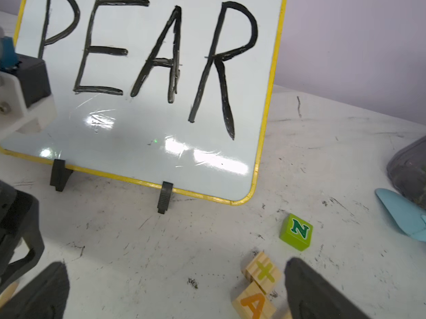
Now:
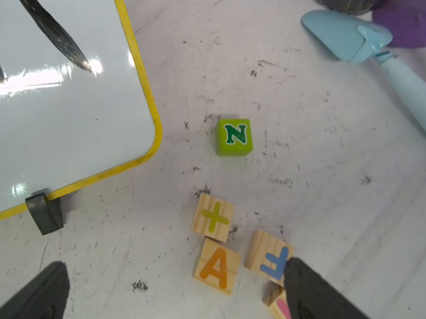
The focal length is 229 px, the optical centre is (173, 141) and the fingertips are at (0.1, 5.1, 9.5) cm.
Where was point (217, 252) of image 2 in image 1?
[258, 295]
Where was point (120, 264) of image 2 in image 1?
[186, 260]
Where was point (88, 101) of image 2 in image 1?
[223, 153]
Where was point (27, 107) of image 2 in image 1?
[193, 138]
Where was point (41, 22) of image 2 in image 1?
[224, 107]
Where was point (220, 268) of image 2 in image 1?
[257, 307]
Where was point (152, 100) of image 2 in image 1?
[256, 172]
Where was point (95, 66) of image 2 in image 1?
[237, 138]
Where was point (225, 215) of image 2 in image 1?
[273, 276]
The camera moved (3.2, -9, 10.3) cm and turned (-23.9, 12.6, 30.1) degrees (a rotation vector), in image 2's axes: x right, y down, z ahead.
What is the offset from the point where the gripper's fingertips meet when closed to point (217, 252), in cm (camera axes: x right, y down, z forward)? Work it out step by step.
Same point in image 1: (258, 295)
Lens distortion: small
Corrected for the turn = (258, 295) rotated by (23.9, -12.6, -30.1) degrees = (229, 142)
Shift in y = 142 - 252 = -110 px
Pixels from centre = 142 - 141 = 1 px
Depth = (focal length * move down - pixels from centre * move ahead) / shift = (229 * (-9) - 1 * 10.3) / (-110) = (-2061 - 10.3) / (-110) = -2071.3 / (-110) = 18.8 cm
Right of the camera ≈ 3.6 cm
Down from the camera ≈ 8.5 cm
Offset = (right, down, depth) - fingertips = (3.6, 8.5, 18.8) - (0.1, 5.1, 9.5) = (3.5, 3.4, 9.3) cm
Would closing now pinch that exact spot? no
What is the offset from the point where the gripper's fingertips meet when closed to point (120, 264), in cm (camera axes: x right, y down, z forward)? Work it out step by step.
Same point in image 1: (186, 260)
Lens distortion: small
Corrected for the turn = (186, 260) rotated by (23.9, -12.6, -30.1) degrees = (167, 151)
Shift in y = 151 - 264 = -113 px
Pixels from centre = 151 - 141 = 10 px
Depth = (focal length * move down - pixels from centre * move ahead) / shift = (229 * (-9) - 10 * 10.3) / (-113) = (-2061 - 103) / (-113) = -2164 / (-113) = 19.2 cm
Right of the camera ≈ -4.4 cm
Down from the camera ≈ 9.5 cm
Offset = (right, down, depth) - fingertips = (-4.4, 9.5, 19.2) - (0.1, 5.1, 9.5) = (-4.5, 4.4, 9.7) cm
Would closing now pinch that exact spot? no
